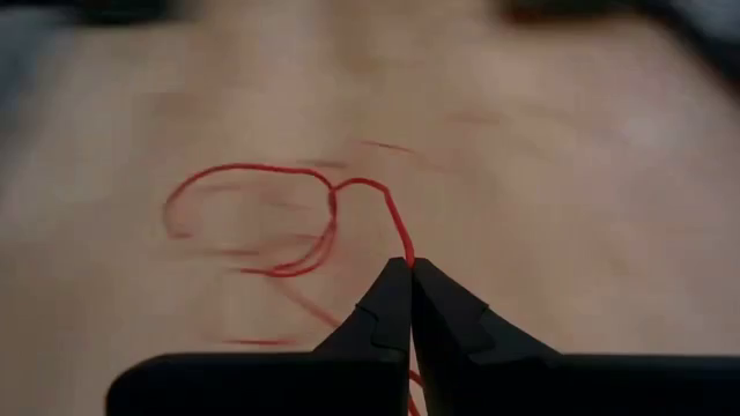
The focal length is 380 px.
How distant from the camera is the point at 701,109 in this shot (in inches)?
14.21

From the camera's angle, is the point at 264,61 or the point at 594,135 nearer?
the point at 594,135

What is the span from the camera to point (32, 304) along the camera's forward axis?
277 mm

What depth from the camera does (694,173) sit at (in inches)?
12.60

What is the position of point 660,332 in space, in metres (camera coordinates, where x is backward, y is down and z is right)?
(-0.251, 0.082, 0.194)

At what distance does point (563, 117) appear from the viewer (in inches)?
14.24

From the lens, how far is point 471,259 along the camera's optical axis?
28.5 cm

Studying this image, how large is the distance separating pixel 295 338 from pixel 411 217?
127 millimetres

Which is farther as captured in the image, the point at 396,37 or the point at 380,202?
the point at 396,37

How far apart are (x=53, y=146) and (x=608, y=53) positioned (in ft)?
1.929

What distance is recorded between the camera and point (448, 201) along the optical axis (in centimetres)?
31.4

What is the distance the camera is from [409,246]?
11.41 inches

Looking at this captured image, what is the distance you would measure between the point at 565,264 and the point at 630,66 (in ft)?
0.865

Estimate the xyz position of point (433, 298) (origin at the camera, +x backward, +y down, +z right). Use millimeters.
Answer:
(-78, 18, 12)

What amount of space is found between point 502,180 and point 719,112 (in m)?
0.234

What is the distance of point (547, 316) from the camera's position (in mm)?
259

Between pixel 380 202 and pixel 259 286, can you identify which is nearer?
pixel 259 286

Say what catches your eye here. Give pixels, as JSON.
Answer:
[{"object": "cord", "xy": [406, 242]}]
